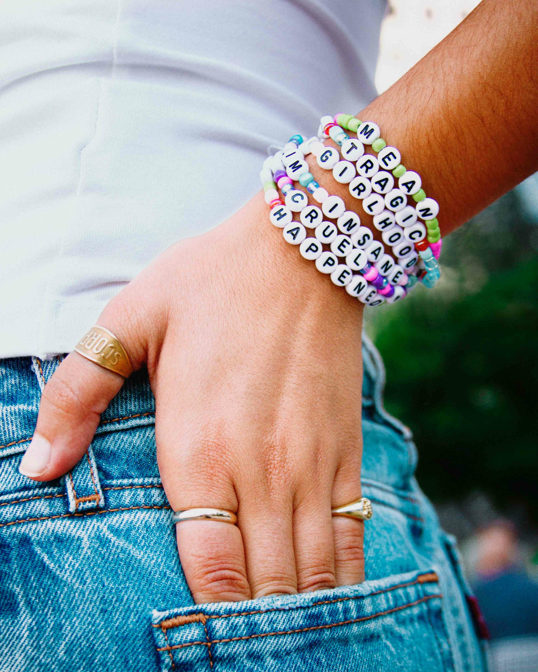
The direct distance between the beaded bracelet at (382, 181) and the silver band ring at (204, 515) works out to 4.8 inches.
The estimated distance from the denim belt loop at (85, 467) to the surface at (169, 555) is 1.5 inches.
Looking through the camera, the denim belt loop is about 8.6 inches away.
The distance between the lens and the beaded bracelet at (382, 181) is 9.4 inches.
